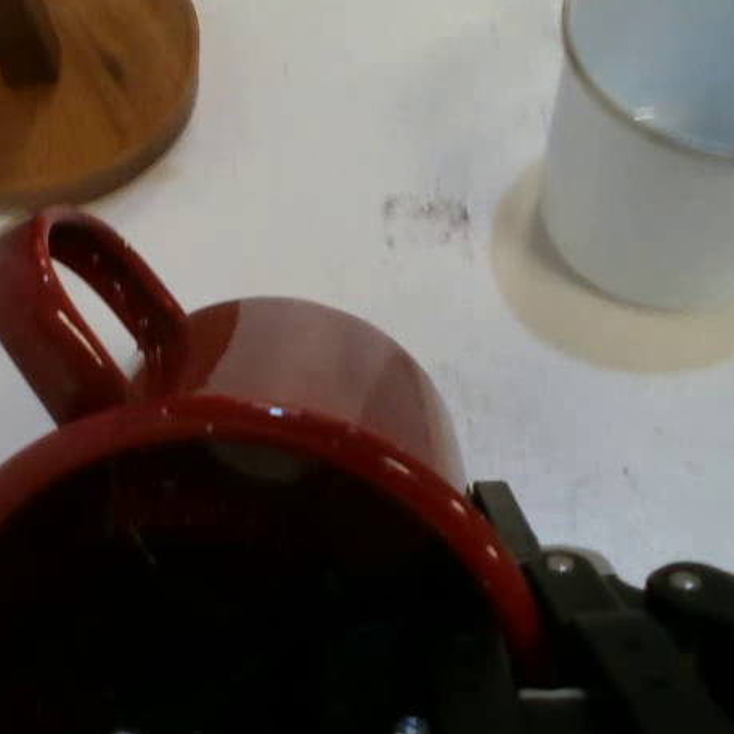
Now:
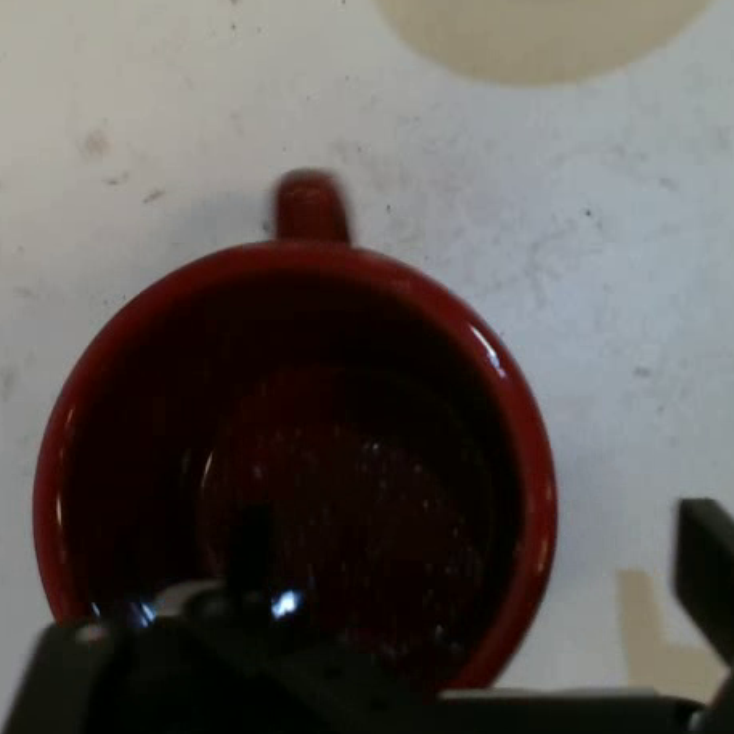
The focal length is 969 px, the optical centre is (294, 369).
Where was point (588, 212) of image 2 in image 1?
[625, 470]
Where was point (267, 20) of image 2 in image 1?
[411, 263]
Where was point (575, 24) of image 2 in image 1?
[642, 333]
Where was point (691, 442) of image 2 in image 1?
hidden
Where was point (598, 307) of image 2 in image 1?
[617, 544]
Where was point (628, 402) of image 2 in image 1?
hidden
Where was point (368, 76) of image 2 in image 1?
[477, 323]
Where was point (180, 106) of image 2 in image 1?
[328, 304]
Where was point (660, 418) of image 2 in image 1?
hidden
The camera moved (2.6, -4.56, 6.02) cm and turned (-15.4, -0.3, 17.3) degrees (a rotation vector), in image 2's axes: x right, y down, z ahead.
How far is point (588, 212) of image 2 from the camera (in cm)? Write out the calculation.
Match in image 1: (625, 470)
Lens distortion: small
With the camera's turn undone = (625, 470) rotated by (15.4, 0.3, -17.3) degrees = (614, 104)
Parallax in y = 104 − 212 = -108 px
Pixels from centre = 104 − 369 = -265 px
Depth = (focal length × move down − pixels from centre × move ahead) ÷ parallax = (969 × (-4.56) − (-265) × 6.02) ÷ (-108) = (-4418.64 − (-1595.3)) ÷ (-108) = -2823.34 ÷ (-108) = 26.1 cm
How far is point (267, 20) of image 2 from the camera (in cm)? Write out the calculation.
Match in image 1: (411, 263)
Lens distortion: small
With the camera's turn undone = (411, 263) rotated by (15.4, 0.3, -17.3) degrees = (344, -46)
Parallax in x = 344 − 267 = 77 px
Pixels from centre = 344 − 294 = 50 px
Depth = (focal length × move right − pixels from centre × move ahead) ÷ parallax = (969 × 2.6 − 50 × 6.02) ÷ 77 = (2519.4 − 301) ÷ 77 = 2218.4 ÷ 77 = 28.8 cm
